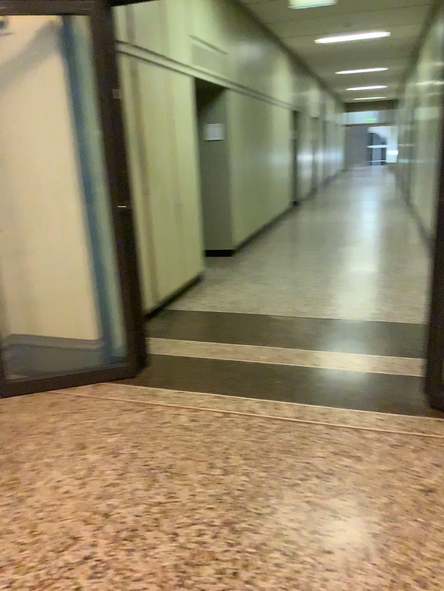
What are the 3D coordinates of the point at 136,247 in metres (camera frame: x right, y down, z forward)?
(-0.76, -0.38, 4.39)

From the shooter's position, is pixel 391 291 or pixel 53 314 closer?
pixel 53 314

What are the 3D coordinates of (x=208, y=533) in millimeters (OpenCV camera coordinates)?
(-50, 956, 1922)

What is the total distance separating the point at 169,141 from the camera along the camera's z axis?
478 cm

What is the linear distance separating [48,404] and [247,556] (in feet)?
5.51

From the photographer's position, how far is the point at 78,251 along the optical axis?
325cm

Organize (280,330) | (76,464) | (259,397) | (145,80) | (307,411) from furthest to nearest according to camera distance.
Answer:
(145,80), (280,330), (259,397), (307,411), (76,464)

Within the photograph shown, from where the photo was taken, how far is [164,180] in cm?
474

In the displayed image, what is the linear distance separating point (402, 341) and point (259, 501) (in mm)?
2006

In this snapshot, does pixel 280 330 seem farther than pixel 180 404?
Yes

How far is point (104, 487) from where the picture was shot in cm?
222

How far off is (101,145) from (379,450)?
7.57 feet

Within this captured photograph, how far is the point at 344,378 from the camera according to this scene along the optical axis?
10.2 ft

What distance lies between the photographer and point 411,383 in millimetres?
3018

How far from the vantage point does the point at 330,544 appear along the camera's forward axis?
72.7 inches

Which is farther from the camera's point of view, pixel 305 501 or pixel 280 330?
pixel 280 330

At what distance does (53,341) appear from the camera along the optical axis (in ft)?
11.4

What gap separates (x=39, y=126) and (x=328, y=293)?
3013mm

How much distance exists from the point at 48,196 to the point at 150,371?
1.34 metres

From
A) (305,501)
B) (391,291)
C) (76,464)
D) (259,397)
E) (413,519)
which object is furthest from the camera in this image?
(391,291)

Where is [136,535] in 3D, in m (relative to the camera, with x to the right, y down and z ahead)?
(-0.33, 0.97, 1.93)

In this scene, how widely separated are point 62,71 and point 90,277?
4.19ft

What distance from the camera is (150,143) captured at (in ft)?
14.5
